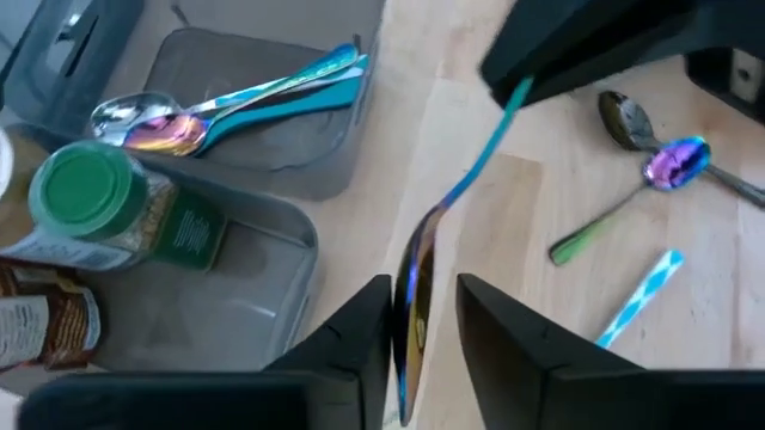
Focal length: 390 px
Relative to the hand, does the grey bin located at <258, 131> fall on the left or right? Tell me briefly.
Left, I think.

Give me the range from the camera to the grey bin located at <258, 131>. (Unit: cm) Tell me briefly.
About 29.1 centimeters.

